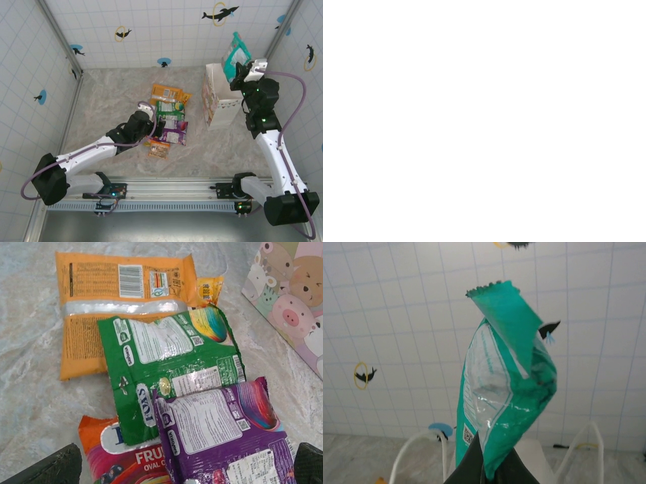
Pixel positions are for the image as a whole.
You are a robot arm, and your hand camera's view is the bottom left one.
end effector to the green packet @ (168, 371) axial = 14.2 centimetres
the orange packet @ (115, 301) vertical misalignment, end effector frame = Up 3.0 centimetres
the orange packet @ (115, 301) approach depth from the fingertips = 21.1 centimetres
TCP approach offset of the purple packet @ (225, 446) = 8.5 centimetres
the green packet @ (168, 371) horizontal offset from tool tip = Left 1.9 centimetres
